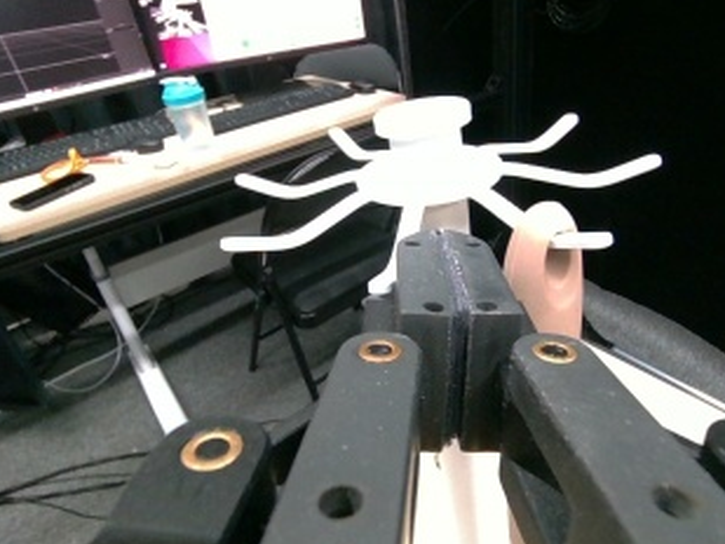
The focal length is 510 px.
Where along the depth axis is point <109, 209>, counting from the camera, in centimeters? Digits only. 97.3
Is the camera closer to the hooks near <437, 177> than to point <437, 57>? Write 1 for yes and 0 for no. 1
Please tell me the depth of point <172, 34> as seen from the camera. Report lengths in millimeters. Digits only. 1373
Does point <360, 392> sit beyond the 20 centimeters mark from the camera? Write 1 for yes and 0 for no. 0
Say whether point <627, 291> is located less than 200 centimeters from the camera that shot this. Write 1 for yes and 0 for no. 1
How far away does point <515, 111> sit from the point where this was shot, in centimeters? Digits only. 134.0
